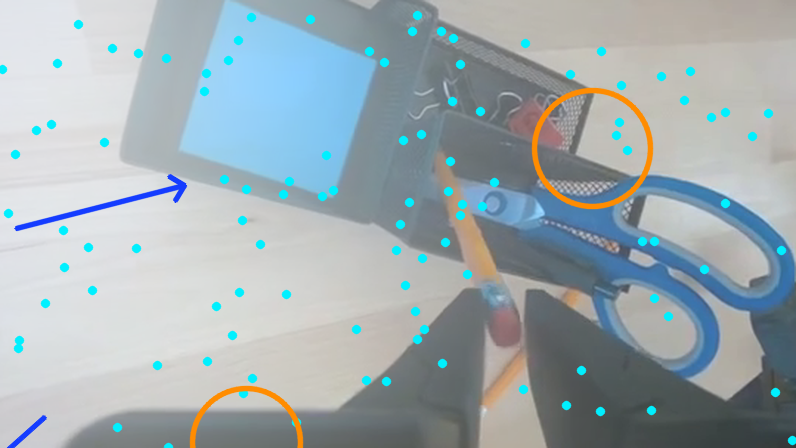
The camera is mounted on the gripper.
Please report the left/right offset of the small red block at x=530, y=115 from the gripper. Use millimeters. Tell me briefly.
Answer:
Roughly 36 millimetres to the right for the small red block at x=530, y=115.
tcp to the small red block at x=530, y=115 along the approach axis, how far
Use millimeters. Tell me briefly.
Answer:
192 millimetres along the approach axis.
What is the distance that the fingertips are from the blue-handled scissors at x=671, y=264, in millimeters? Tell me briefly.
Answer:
Around 105 millimetres to the blue-handled scissors at x=671, y=264.
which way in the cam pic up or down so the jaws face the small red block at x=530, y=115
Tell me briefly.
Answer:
The gripper should go up.
